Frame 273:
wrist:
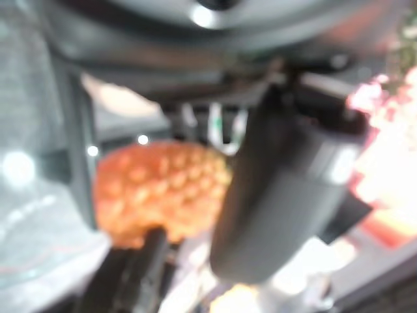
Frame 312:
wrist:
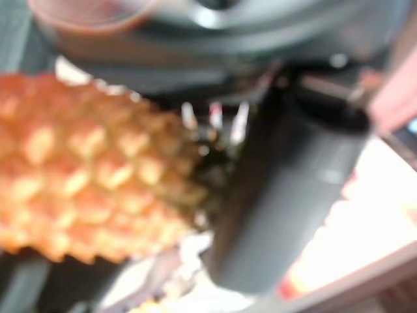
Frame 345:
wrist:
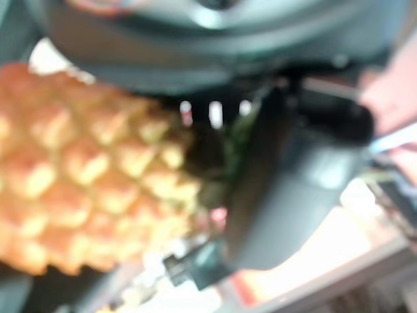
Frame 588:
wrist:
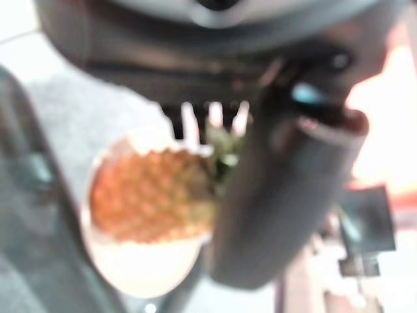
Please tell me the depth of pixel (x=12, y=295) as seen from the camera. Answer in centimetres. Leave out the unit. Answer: 14.6
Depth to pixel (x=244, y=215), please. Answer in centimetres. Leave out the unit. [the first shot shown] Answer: 6.4
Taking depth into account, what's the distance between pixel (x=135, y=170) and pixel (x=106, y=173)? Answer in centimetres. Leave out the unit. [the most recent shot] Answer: 3.3
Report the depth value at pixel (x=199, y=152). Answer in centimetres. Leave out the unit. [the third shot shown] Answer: 8.2
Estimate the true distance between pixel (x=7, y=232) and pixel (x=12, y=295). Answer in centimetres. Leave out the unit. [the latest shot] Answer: 4.9
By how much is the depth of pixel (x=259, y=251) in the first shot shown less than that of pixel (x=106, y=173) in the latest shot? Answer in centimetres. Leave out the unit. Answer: 9.7
